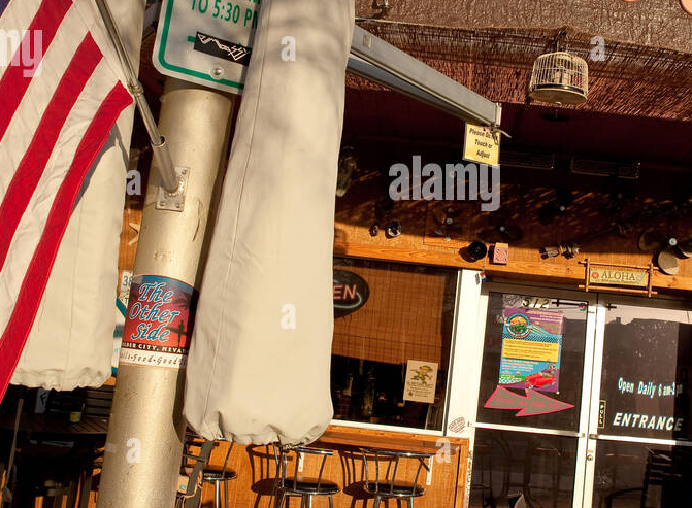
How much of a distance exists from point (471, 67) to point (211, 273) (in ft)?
10.4

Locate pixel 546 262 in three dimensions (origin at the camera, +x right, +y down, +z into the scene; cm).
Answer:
(176, 7, 698)

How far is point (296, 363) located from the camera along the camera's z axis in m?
2.00

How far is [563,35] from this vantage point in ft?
13.5

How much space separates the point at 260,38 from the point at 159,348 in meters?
0.87

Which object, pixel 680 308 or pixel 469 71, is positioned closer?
pixel 469 71

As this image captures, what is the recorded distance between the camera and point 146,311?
2.28m

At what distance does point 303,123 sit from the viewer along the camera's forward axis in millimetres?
2047

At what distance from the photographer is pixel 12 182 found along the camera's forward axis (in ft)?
5.84

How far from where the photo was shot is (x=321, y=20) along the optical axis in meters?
2.11

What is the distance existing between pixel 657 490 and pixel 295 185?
6197 mm

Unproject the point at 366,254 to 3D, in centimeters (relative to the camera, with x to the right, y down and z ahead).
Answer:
(19, 0, 708)

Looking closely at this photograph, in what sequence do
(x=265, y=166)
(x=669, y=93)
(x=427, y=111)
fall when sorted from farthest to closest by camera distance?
(x=427, y=111) > (x=669, y=93) > (x=265, y=166)

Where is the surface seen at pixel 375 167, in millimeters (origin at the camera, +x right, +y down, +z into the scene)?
(277, -776, 7240)

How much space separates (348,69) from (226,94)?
2.21 ft

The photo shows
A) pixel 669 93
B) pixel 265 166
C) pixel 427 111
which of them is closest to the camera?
pixel 265 166

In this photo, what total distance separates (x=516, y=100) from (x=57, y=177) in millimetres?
3979

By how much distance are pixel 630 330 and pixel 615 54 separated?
143 inches

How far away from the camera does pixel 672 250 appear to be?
6.86 m

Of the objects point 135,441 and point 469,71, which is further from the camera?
point 469,71

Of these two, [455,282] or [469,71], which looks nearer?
[469,71]

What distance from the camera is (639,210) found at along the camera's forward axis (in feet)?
22.9

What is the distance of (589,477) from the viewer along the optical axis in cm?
701
